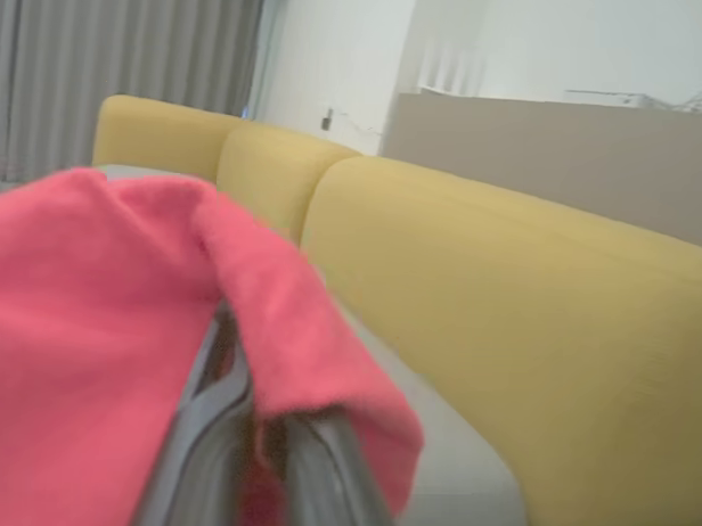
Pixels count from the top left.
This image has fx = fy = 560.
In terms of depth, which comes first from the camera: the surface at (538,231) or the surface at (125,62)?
The surface at (538,231)
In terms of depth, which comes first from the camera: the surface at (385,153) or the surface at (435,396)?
The surface at (435,396)
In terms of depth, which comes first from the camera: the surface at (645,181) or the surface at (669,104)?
The surface at (645,181)
